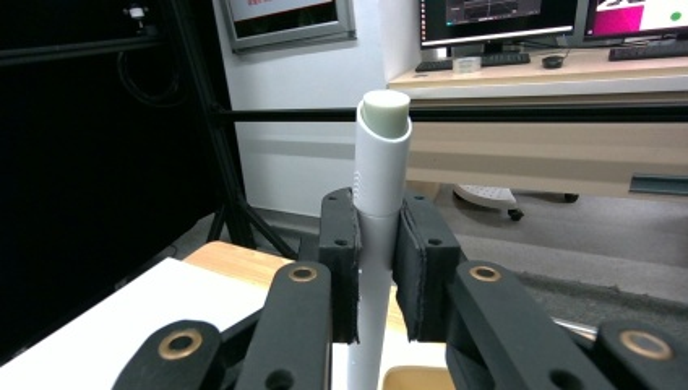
### which is deeper the spot at 670,65 or the spot at 348,130
spot at 348,130

### Nearer to camera: the spot at 70,221, or the spot at 252,75?
spot at 70,221

### Guess how far the spot at 195,135 is from the lens. Report lengths in centimetres. Leave out the unit.
160

### Tell me how far into the scene the spot at 276,140 sits, measured from the camera. Report lengths in centimetres. Leave out the unit.
177

### Please report the distance between the lens and the spot at 580,69. Report lengths in centimetres. Leave out the unit.
112

